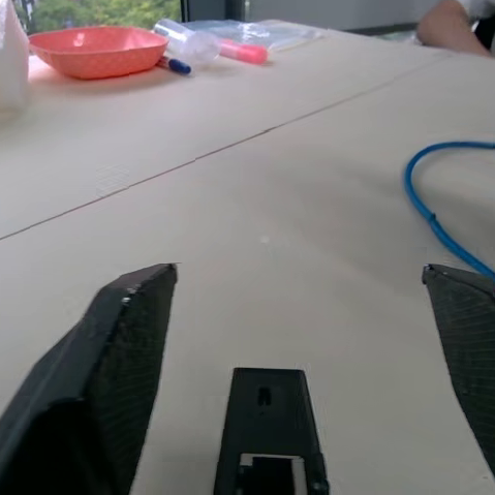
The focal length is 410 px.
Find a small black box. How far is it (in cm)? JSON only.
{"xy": [270, 432], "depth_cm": 10.6}
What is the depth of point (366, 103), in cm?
42.7
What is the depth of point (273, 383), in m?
0.113
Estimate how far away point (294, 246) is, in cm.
22.2
